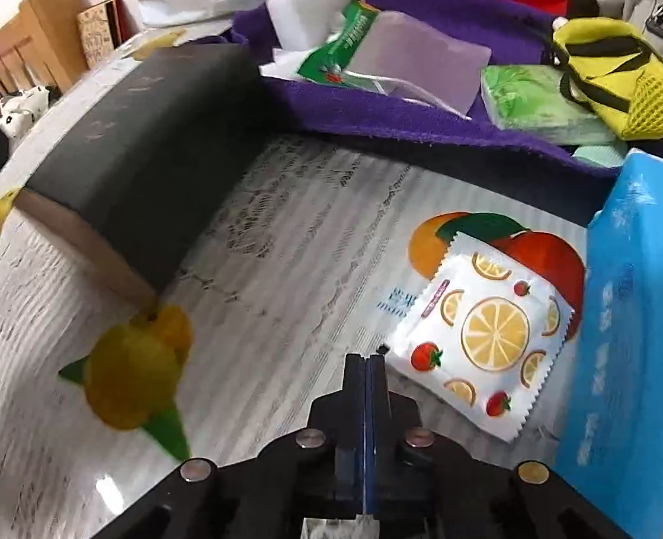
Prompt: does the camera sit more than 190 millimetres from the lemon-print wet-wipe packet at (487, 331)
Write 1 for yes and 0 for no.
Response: 0

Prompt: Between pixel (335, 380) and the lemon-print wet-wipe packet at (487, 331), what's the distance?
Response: ~60 millimetres

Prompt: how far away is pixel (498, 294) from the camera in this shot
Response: ~132 millimetres

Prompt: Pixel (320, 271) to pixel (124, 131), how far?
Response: ~102 millimetres

